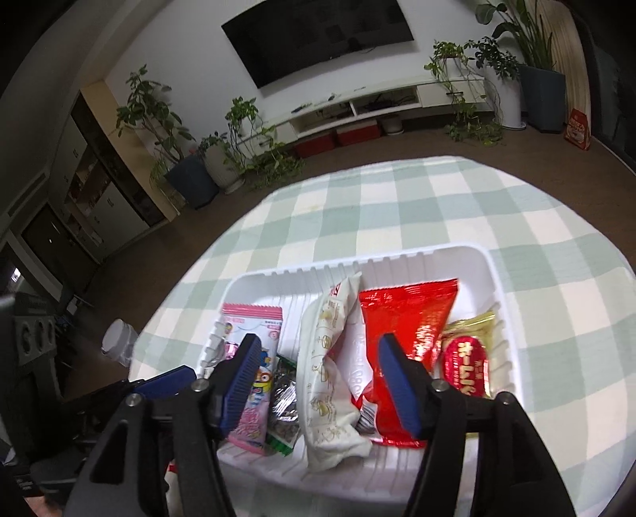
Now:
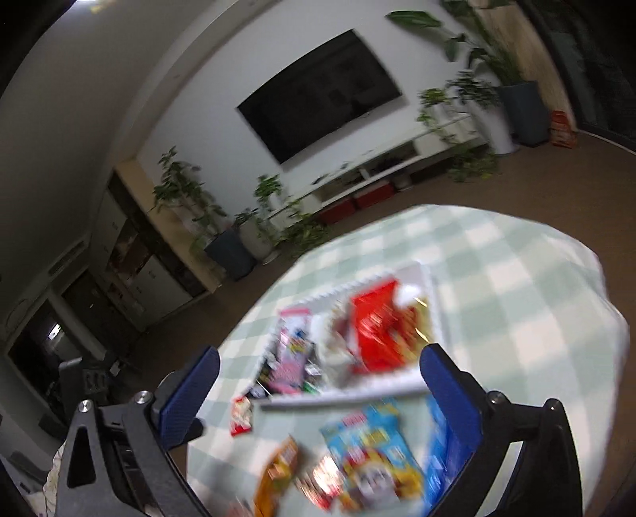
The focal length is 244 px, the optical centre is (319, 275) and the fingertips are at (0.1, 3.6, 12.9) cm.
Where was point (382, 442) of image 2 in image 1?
out of view
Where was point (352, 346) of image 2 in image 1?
[357, 377]
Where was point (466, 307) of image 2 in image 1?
[535, 342]
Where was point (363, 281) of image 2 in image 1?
[375, 257]
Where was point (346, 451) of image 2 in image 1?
out of view
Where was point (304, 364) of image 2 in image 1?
[269, 407]
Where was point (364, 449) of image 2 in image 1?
out of view
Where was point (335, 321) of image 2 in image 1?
[329, 342]
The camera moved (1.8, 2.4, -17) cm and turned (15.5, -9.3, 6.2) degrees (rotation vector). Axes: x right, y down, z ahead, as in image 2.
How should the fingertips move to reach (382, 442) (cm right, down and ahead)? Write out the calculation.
Same point in image 1: out of view, so can't triangulate
Estimated depth ≈ 16.8 cm
Right of the camera ≈ 5.4 cm
Down from the camera ≈ 14.3 cm
From the fingertips = (right, down, depth) − fingertips = (5.4, 14.3, 16.8) − (0.1, 3.6, 12.9) = (5.3, 10.7, 3.9) cm
Between the fingers? no
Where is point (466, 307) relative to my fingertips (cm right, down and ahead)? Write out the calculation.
Same point in image 1: (535, 342)
Lens distortion: too large to triangulate
Estimated depth ≈ 25.2 cm
Right of the camera ≈ 17.6 cm
Down from the camera ≈ 3.7 cm
From the fingertips = (right, down, depth) − fingertips = (17.6, 3.7, 25.2) − (0.1, 3.6, 12.9) = (17.5, 0.1, 12.3) cm
Between the fingers? no
